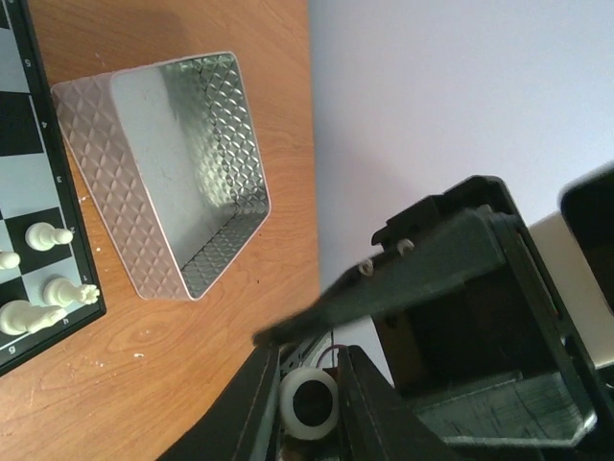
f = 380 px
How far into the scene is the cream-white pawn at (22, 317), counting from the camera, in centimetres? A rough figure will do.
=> Roughly 19 centimetres.
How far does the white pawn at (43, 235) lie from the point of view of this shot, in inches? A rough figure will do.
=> The depth is 8 inches.
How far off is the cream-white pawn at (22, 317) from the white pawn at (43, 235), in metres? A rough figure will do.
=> 0.04 metres
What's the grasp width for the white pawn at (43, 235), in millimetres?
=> About 14 millimetres, judging by the image.
